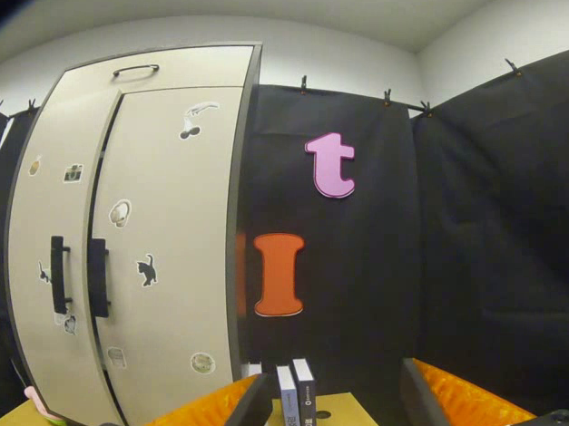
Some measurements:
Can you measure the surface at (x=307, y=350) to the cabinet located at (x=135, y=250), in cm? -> 76.7
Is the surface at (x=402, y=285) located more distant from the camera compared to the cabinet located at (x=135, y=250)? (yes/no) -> Yes.
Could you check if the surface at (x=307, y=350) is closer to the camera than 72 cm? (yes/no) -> No.
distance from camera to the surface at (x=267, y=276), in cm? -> 96.5
